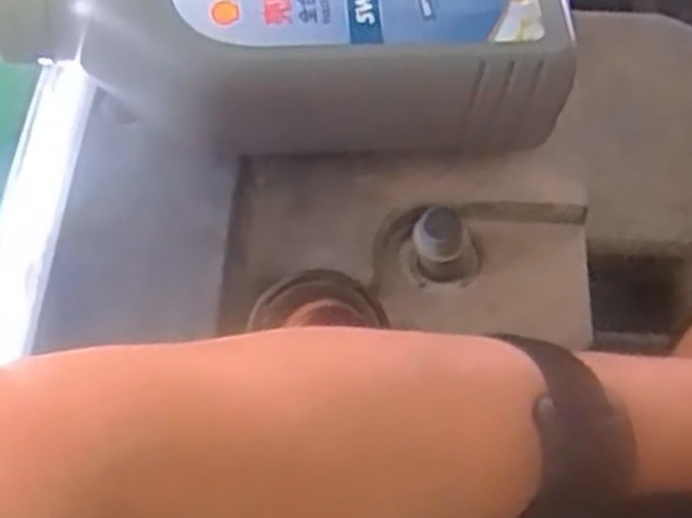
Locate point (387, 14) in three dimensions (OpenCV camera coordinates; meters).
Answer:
(0.015, -0.090, 0.368)

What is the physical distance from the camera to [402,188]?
0.411m

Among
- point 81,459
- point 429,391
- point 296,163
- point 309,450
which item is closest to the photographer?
point 81,459

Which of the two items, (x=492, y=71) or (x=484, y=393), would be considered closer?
(x=484, y=393)

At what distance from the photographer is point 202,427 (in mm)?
243

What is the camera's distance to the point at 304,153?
0.405m

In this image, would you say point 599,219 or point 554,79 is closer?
point 554,79

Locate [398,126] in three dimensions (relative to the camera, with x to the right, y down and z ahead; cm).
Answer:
(2.0, -5.2, 39.5)

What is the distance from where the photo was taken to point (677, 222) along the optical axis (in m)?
0.457

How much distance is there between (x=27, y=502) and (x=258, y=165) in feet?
0.688

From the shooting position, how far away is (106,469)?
22.9 centimetres

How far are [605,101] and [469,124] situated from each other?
0.121 m

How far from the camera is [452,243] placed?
388 mm

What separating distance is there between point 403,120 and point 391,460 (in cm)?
16.1

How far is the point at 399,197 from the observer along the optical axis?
411 mm

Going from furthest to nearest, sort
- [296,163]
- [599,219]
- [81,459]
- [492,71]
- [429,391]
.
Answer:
[599,219] → [296,163] → [492,71] → [429,391] → [81,459]

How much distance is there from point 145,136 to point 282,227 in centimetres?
6.8

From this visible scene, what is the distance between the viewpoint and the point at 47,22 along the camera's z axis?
0.390 metres

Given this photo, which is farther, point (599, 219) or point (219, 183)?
point (599, 219)

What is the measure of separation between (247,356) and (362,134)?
0.511 feet

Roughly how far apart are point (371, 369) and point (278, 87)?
0.135 m

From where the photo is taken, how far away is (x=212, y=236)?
38.2 cm

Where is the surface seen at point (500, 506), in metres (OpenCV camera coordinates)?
(0.047, 0.075, 0.306)
